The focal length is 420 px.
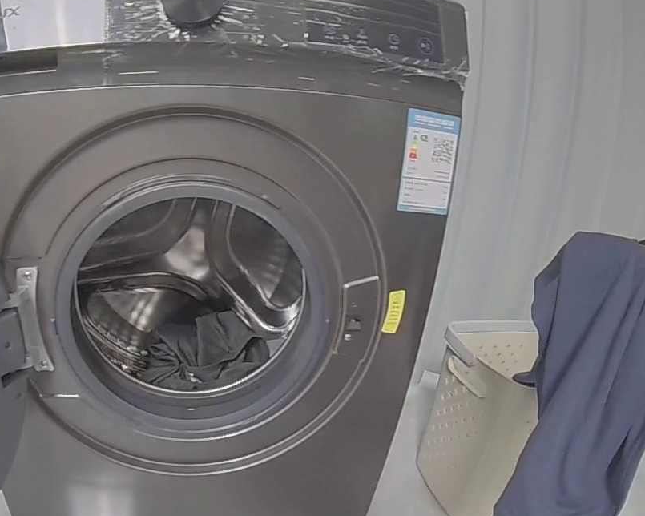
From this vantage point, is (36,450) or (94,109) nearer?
(94,109)

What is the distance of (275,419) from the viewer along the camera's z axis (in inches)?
20.40

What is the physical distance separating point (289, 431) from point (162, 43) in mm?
481

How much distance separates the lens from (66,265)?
1.265 ft

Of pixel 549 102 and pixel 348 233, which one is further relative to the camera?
pixel 549 102

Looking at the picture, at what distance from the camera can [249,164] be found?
427mm

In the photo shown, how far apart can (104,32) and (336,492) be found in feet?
2.180

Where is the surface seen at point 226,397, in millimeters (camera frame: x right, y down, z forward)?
(-127, 192, 542)

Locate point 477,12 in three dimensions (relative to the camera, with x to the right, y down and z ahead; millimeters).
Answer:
(414, -616, 1011)

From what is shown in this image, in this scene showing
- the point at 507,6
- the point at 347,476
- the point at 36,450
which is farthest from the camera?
the point at 507,6

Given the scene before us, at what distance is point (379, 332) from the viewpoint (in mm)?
520

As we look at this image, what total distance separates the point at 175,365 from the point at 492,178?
0.980 meters

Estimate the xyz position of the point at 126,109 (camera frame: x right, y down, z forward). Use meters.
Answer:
(-0.177, -0.149, 0.364)

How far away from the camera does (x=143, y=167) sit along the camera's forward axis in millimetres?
395

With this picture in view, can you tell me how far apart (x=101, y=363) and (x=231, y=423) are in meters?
0.197

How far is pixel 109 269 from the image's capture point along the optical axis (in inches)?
26.66

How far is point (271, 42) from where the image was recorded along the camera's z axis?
0.383 m

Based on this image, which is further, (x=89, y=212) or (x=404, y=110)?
(x=404, y=110)

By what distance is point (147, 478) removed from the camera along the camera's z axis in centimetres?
47.9

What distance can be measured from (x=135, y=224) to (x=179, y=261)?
109 millimetres

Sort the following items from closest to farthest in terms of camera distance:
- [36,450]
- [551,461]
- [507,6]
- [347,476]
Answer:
[551,461], [36,450], [347,476], [507,6]

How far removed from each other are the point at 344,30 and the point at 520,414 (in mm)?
640

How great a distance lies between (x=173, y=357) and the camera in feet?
2.087
